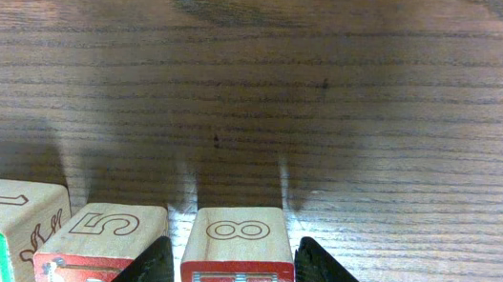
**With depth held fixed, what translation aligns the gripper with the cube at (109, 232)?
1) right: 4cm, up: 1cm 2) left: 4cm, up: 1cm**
2) left: 4cm, up: 1cm

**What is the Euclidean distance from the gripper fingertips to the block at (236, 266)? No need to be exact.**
2cm

